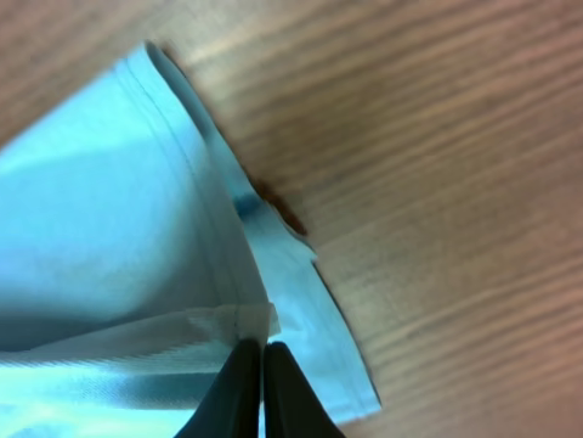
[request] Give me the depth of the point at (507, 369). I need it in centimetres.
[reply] 23.3
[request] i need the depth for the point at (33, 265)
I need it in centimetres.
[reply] 17.2
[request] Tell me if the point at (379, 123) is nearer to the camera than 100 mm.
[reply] No
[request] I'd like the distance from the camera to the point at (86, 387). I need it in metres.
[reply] 0.173
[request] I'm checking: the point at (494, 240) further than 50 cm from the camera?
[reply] No
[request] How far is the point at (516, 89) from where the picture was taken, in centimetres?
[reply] 17.7
